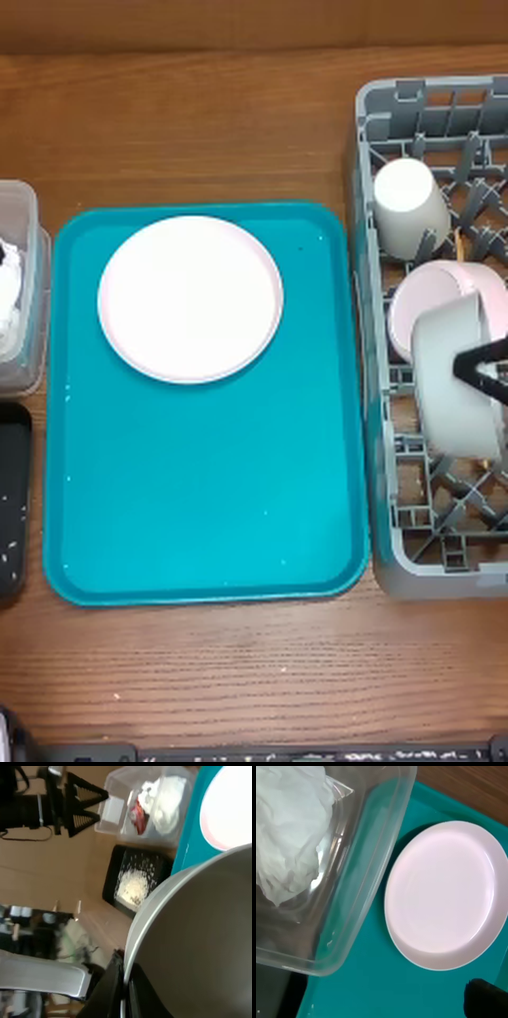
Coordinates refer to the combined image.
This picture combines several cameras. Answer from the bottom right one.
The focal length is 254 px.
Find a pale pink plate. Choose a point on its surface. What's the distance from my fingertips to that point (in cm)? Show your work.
Where the fingertips would meet: at (342, 988), depth ≈ 9.5 cm
Pale pink plate: at (449, 894), depth ≈ 33.4 cm
Forward = object depth − fingertip depth = 33.4 − 9.5 = 23.9 cm
Right of the fingertips ≈ 13.9 cm
Down from the fingertips ≈ -3.9 cm
Distance = √(forward² + right² + down²) = √(23.9² + 13.9² + (-3.9)²) = 27.9 cm
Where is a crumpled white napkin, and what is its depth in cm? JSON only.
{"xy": [258, 820], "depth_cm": 21.7}
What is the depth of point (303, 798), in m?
0.231
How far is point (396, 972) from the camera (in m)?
0.332
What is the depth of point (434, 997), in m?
0.355
